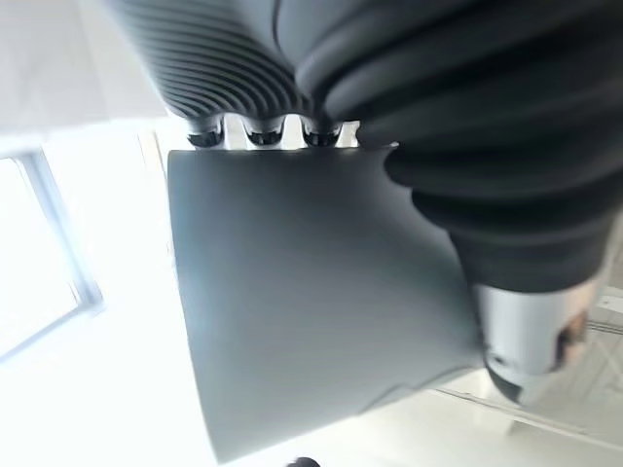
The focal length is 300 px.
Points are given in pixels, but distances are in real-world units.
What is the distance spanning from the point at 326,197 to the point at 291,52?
3.7 cm

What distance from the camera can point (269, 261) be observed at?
8.2 centimetres

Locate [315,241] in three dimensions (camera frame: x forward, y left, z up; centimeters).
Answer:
(8.4, 0.1, 0.3)

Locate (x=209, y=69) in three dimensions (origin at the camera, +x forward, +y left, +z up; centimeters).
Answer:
(7.2, 2.6, 4.3)

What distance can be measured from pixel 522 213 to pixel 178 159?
3.29 inches

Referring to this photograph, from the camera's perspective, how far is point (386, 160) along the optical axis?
7.0 cm

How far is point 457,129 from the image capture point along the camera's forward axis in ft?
0.171

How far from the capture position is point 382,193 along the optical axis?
89mm

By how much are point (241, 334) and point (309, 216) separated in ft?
0.119

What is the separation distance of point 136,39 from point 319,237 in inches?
2.35

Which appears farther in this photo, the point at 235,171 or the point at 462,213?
the point at 235,171

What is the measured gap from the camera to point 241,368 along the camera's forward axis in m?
0.078

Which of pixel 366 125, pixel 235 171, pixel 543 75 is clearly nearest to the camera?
pixel 543 75

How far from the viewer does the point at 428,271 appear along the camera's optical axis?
0.087 m

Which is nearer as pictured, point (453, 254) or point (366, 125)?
point (366, 125)

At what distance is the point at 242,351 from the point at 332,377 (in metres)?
0.025

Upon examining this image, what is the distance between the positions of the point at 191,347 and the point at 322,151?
0.066 metres

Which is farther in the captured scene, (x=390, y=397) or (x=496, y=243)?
(x=390, y=397)

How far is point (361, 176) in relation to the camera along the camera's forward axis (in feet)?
0.294

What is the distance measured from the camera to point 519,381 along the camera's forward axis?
8.2 centimetres

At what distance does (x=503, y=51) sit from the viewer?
0.044 m

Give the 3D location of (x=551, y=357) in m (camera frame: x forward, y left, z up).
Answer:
(0.075, -0.057, -0.026)

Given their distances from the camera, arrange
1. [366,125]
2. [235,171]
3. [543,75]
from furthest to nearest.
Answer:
[235,171] → [366,125] → [543,75]
